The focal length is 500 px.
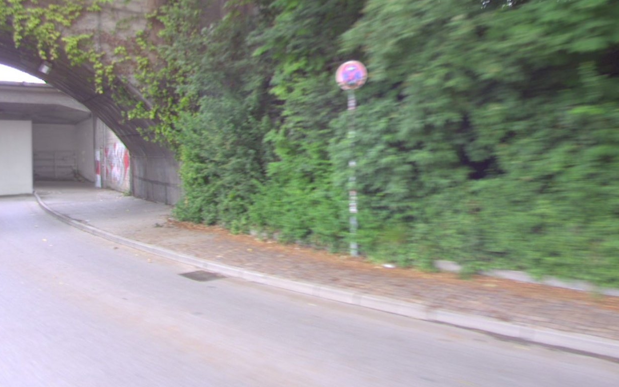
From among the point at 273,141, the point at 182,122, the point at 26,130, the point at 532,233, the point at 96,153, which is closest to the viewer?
the point at 532,233

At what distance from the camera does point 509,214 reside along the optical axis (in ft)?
19.6

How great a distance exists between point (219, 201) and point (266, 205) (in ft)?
6.44

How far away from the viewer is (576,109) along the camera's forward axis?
4846 mm

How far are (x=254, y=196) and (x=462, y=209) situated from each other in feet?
17.9

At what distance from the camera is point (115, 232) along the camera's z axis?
12.6m

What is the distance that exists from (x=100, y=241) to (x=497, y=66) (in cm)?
981

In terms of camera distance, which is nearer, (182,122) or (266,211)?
(266,211)

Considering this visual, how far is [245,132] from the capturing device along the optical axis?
10811 millimetres

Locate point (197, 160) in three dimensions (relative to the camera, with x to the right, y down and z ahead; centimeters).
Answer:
(-278, -81, 1267)

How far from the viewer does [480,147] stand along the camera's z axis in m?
6.52

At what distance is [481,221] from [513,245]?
592 millimetres

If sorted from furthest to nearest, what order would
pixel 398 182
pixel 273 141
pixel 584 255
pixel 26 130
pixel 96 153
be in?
pixel 26 130
pixel 96 153
pixel 273 141
pixel 398 182
pixel 584 255

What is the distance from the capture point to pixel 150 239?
1097 cm

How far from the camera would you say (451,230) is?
6.42 metres

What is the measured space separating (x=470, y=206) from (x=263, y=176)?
218 inches

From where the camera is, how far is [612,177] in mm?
5229

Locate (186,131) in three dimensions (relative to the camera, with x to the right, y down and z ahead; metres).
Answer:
(-3.00, -1.48, 12.48)

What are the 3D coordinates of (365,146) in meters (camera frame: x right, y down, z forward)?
(0.83, -0.67, 7.28)

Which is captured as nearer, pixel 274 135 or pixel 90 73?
pixel 274 135

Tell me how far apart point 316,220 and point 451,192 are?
283 centimetres

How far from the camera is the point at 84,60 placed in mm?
14038

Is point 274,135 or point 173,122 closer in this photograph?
point 274,135
